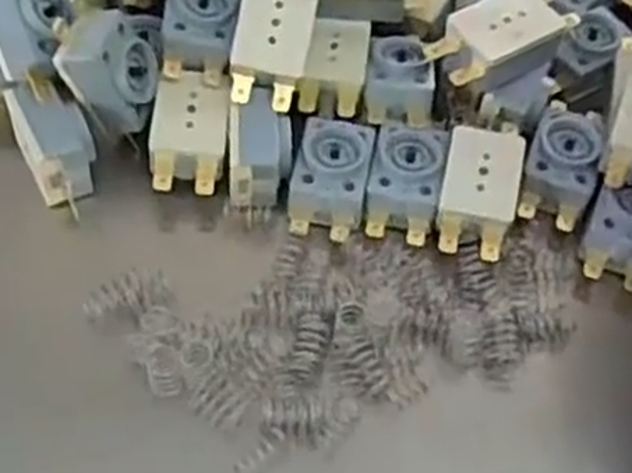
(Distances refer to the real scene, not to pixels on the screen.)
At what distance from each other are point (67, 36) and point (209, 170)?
0.066m

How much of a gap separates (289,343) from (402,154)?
0.084 meters

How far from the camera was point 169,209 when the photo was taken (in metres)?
0.355

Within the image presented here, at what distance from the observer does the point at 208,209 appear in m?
0.349

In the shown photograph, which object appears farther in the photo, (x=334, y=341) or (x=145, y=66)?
(x=145, y=66)

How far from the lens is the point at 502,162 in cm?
32.8

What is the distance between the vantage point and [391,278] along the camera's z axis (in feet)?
1.044

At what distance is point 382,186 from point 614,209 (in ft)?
0.271

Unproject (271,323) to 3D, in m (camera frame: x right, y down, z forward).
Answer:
(-0.015, 0.029, 0.305)

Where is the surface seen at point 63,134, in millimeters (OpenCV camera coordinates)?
(-88, -35, 323)

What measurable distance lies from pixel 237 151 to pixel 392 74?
71 millimetres

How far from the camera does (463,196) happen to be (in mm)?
322

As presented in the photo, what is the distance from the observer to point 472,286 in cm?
31.8

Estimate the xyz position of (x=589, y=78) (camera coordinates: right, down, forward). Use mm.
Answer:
(110, -63, 369)

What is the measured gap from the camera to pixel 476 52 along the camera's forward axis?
1.081ft

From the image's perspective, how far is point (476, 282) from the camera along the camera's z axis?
1.047ft

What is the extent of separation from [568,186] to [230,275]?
0.128m

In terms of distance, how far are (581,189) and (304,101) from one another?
10.7cm

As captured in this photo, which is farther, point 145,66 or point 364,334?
point 145,66

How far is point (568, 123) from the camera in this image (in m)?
0.344
